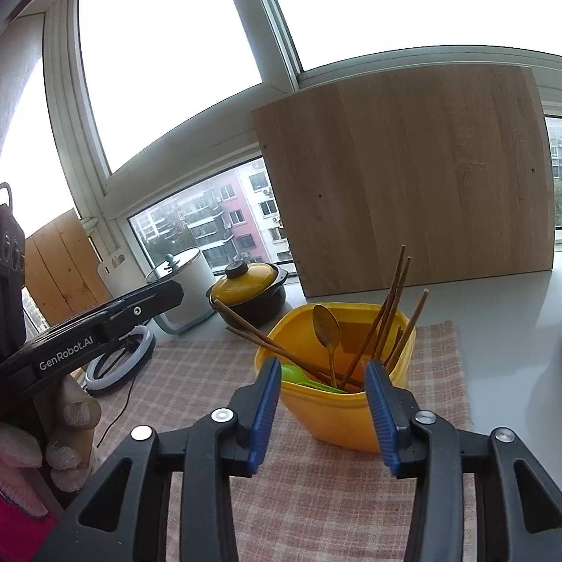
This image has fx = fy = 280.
Input: Looking at this picture, how long is the yellow-lidded pot at (244, 280)?
Output: 13.6 cm
Input: Give the depth of the yellow container relative to the camera.
Output: 22.7 cm
Input: which is nearer, the yellow-lidded pot at (244, 280) or the wooden board at (434, 159)
Output: The wooden board
Input: Guess how far the metal spoon at (325, 325) is from the lens.
Output: 30.2 cm
